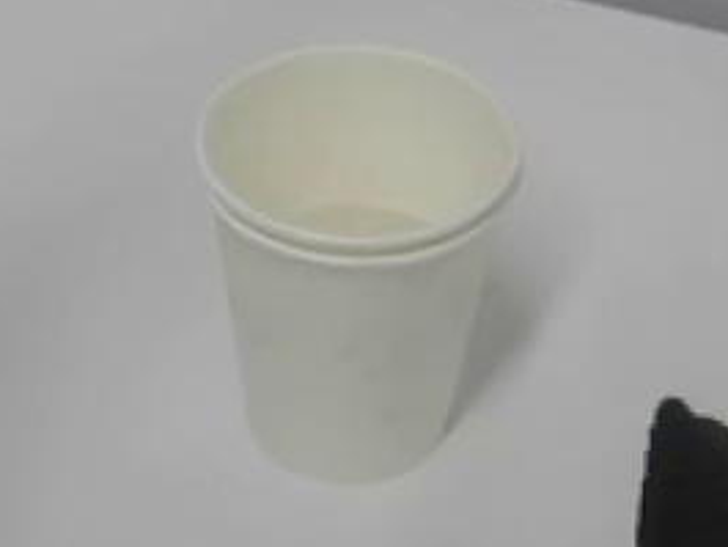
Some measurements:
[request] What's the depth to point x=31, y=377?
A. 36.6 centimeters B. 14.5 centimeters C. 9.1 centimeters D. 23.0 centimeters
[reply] A
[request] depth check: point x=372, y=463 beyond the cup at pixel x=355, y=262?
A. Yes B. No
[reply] A
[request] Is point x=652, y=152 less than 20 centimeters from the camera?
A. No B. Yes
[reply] A
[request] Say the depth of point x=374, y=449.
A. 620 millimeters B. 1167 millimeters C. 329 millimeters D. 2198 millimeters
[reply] C
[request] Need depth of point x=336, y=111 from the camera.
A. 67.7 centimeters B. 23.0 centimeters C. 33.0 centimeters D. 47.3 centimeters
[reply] C
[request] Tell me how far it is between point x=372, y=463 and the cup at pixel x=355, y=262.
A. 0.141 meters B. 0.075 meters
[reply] B
